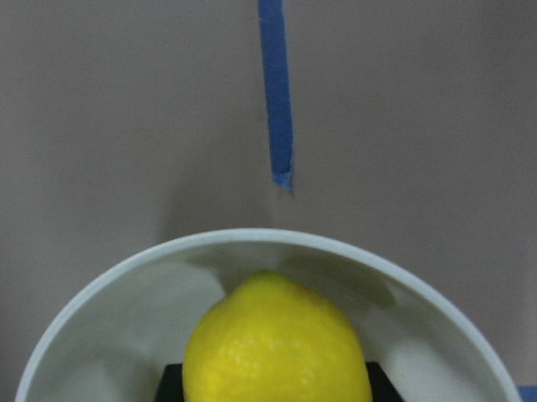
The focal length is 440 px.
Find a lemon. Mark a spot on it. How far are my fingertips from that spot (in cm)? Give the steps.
Where the fingertips would meet: pixel (271, 385), depth ≈ 16.0 cm
Lemon: pixel (276, 380), depth ≈ 12.4 cm
Forward = object depth − fingertip depth = 12.4 − 16.0 = -3.6 cm
Right of the fingertips ≈ -0.1 cm
Down from the fingertips ≈ -1.4 cm
Distance = √(forward² + right² + down²) = √((-3.6)² + (-0.1)² + (-1.4)²) = 3.9 cm
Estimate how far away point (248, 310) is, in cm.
13.8
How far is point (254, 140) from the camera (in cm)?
18.4
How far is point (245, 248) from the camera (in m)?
0.166
